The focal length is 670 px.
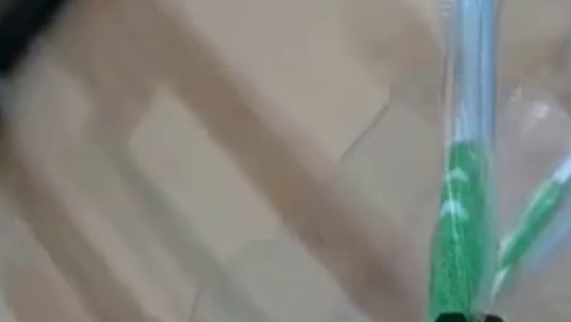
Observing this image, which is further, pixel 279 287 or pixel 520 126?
pixel 279 287

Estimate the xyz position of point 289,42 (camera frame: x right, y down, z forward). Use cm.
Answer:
(0.4, -6.7, 39.9)

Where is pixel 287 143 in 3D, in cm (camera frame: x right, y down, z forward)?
(0.3, -0.9, 38.5)

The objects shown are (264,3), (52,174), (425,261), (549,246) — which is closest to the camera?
(549,246)

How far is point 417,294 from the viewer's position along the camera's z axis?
329 mm

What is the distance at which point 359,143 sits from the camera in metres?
0.36

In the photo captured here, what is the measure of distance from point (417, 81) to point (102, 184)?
210mm

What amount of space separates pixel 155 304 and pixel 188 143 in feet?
0.32

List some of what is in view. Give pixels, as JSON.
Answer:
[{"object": "green toothbrush", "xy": [458, 102]}]

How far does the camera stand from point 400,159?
1.146ft

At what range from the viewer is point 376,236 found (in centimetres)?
34.7

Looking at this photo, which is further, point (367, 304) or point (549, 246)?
point (367, 304)

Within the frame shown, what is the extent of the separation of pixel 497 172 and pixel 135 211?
222mm

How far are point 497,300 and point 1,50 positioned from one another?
0.37 metres

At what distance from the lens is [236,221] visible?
0.39 m

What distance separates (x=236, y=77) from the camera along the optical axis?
411 millimetres

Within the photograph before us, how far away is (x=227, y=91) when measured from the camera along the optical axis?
412 mm

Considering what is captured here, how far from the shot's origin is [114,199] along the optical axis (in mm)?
436
